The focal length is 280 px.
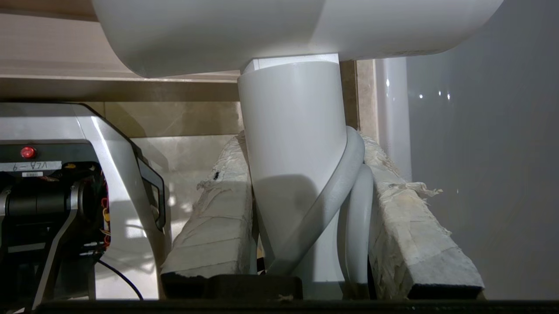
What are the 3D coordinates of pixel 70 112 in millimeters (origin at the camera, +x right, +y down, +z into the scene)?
(-494, -112, 653)

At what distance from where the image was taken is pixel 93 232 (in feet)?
2.436

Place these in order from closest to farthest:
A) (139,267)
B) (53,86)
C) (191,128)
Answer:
1. (53,86)
2. (139,267)
3. (191,128)

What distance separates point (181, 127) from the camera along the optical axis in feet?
3.156

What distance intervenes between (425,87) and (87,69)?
76.0 centimetres

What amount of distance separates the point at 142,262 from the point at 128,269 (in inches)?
1.32

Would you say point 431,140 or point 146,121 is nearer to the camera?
point 431,140

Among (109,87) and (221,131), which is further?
(221,131)

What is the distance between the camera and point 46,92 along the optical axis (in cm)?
56.7

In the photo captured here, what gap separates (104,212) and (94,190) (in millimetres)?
65

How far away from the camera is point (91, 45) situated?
0.647 metres

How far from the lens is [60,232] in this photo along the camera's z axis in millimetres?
683

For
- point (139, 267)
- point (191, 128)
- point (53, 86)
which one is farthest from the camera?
point (191, 128)

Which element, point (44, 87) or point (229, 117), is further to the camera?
point (229, 117)

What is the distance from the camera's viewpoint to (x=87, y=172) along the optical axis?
2.354 feet

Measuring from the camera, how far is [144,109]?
919 mm

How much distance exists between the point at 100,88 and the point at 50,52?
0.183 metres

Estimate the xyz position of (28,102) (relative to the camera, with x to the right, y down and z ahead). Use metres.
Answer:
(-0.580, -0.134, 0.638)

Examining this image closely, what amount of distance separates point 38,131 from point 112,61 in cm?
22.7

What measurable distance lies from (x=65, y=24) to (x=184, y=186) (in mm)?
550

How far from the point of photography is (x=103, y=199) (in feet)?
2.364

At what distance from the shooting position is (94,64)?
0.650 metres

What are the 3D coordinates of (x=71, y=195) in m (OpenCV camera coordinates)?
(-0.527, 0.089, 0.702)
